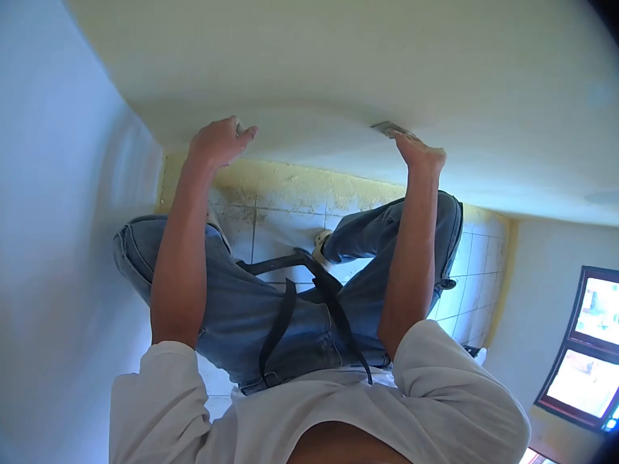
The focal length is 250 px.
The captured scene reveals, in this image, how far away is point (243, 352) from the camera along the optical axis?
388 mm

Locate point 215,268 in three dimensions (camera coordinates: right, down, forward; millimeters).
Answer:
(-159, 62, 399)

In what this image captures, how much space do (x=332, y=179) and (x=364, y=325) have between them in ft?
2.388

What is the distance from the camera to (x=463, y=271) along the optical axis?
151.4 cm

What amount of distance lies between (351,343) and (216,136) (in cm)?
42.8

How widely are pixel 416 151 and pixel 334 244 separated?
478mm

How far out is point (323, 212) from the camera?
1.053 m

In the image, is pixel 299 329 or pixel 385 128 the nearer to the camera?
pixel 299 329

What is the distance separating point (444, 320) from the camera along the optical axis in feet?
4.973

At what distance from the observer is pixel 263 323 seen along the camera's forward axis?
1.294 feet

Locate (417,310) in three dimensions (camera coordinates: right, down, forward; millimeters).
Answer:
(180, 127, 366)

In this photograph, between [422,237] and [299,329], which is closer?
[422,237]

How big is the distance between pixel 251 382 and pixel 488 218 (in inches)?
75.71

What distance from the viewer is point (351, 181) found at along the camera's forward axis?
3.562 ft

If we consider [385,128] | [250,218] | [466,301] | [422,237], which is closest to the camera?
[422,237]

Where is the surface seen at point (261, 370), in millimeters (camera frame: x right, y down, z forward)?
(-82, 250, 393)

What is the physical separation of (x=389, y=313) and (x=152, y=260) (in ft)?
1.264

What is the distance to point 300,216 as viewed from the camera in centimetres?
101.9

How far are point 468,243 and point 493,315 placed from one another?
912 mm

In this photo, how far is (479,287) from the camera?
163.2 cm

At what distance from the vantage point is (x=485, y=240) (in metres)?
1.603

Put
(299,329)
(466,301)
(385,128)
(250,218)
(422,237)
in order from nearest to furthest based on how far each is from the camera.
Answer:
(422,237) → (299,329) → (385,128) → (250,218) → (466,301)
